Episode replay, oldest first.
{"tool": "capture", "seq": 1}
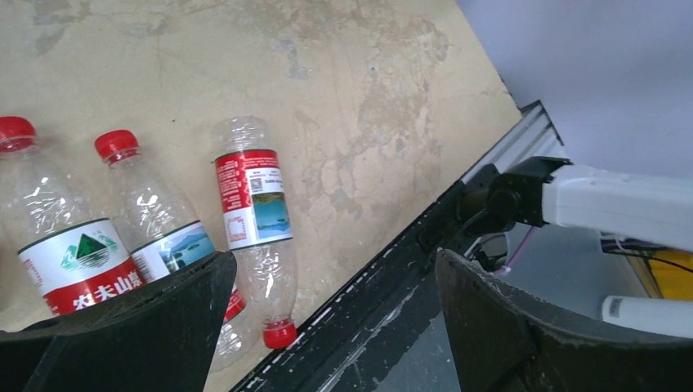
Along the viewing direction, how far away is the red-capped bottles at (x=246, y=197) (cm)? Looks like 32.7 cm.
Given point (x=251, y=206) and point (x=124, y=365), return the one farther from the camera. The more distant is point (x=251, y=206).
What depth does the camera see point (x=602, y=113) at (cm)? Maybe 59.0 cm.
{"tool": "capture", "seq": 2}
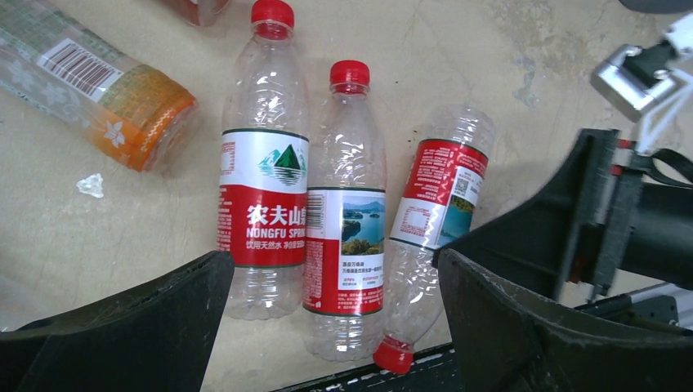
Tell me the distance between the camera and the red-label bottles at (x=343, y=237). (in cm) The depth is 24.8 cm.
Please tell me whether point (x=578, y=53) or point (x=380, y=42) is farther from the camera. Point (x=578, y=53).
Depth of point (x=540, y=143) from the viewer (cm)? Its depth is about 39.6 cm.
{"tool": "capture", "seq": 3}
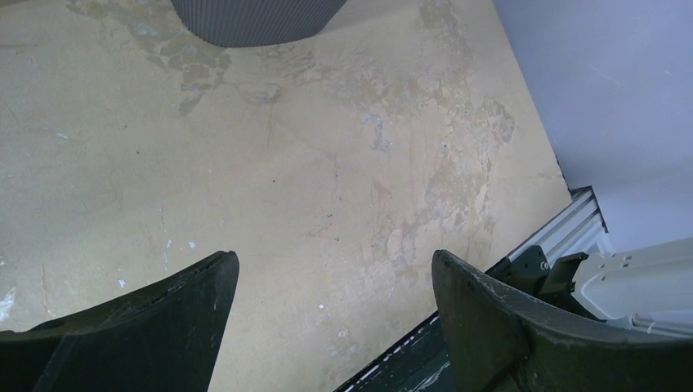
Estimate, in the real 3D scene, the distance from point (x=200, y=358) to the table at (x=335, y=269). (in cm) Around 33.3 cm.
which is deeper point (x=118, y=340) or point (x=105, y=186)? It's point (x=105, y=186).
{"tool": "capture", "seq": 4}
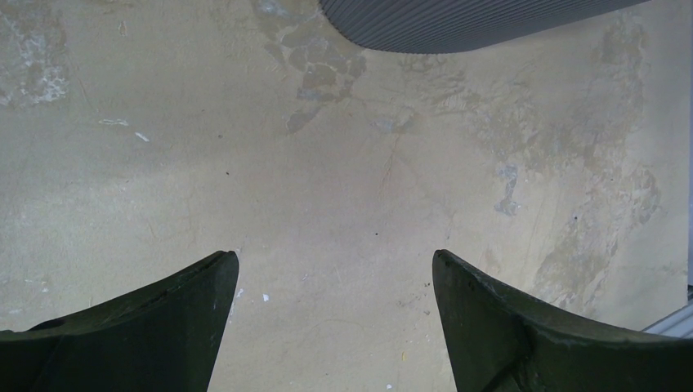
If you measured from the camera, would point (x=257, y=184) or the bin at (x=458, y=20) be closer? I'd say the bin at (x=458, y=20).
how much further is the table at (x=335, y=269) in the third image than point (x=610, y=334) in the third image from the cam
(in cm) Roughly 37.6 cm.
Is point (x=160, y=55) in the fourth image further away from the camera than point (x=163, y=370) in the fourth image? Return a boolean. true
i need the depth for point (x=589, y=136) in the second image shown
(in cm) Depth: 17.4 cm.
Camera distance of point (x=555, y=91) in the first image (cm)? The depth is 62.7 cm.
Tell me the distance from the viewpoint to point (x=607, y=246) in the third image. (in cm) The depth is 68.9 cm.
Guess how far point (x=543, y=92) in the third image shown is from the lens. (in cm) I'd estimate 65.8 cm.
